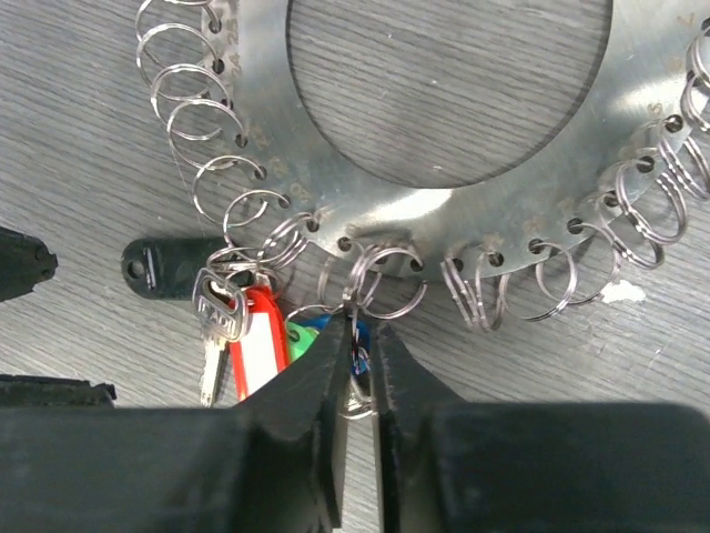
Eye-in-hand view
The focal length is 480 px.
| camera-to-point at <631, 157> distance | 0.125 m |
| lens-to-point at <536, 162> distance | 0.131 m |
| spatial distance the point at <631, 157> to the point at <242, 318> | 0.122 m |
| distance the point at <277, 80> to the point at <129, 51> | 0.052 m |
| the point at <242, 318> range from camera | 0.153 m |
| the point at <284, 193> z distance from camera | 0.151 m |
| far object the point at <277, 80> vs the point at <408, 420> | the point at <277, 80> |
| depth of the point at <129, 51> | 0.155 m |
